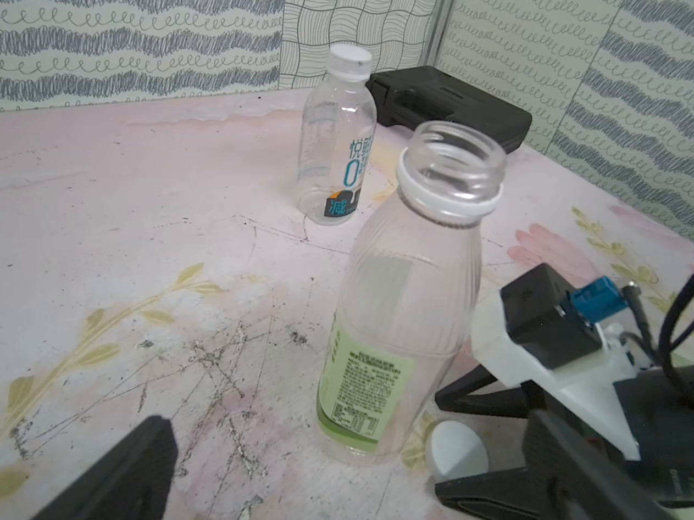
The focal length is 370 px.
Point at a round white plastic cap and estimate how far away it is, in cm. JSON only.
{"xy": [456, 454], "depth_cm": 25.1}
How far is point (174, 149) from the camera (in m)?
0.464
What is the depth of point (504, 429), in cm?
27.4
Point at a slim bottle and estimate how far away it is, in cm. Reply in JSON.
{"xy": [412, 273], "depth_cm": 14.7}
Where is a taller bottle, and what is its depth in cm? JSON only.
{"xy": [339, 118], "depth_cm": 34.2}
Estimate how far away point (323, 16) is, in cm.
68.1
